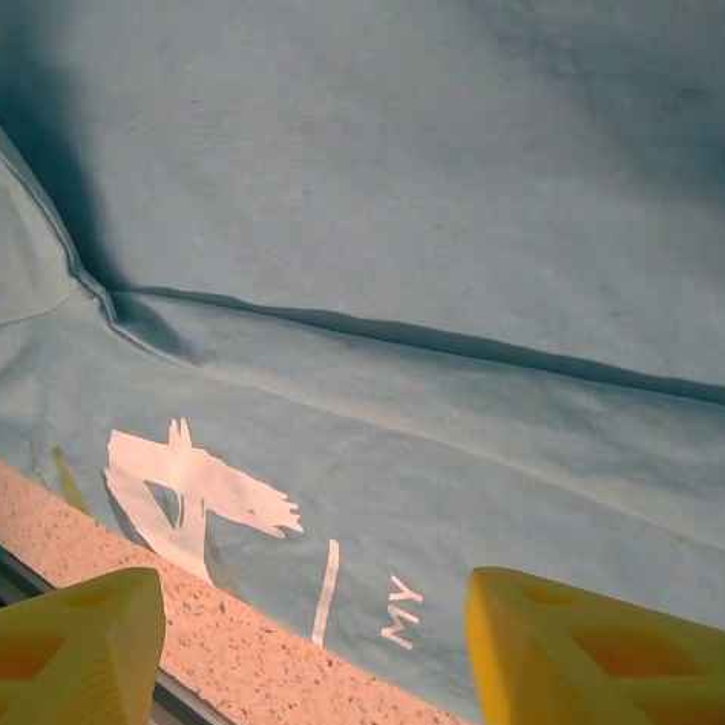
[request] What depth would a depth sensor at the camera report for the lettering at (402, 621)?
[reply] 21 centimetres, roughly.
